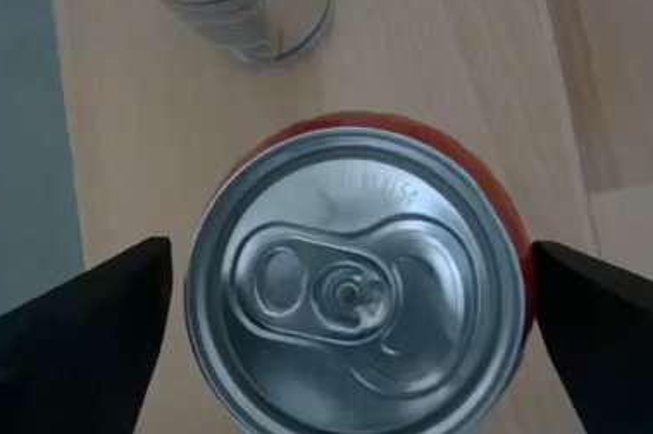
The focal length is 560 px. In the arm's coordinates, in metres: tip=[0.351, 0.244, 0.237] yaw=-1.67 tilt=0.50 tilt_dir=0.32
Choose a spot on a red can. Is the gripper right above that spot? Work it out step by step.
Red can: at (355, 314)
Where the gripper would land: (367, 270)
Error right in the image ≈ 0.001 m
Error up in the image ≈ -0.006 m
Image right, in the arm's axes = (cos(yaw), sin(yaw)) = (cos(-1.67), sin(-1.67)) = (-0.099, -0.995)
Image up, in the arm's axes = (-sin(yaw), cos(yaw)) = (0.995, -0.099)
Move = error right × image right + error up × image up = 0.001 × (-0.099, -0.995) + (-0.006) × (0.995, -0.099) = (-0.006, 0.000) m
New position = tip + move = (0.351, 0.244) + (-0.006, 0.000) = (0.345, 0.244) m
Distance to move = √((-0.006)² + 0.000²) = 0.006 m
Lined up (within 0.02 m)? 0.006 < 0.02, so yes
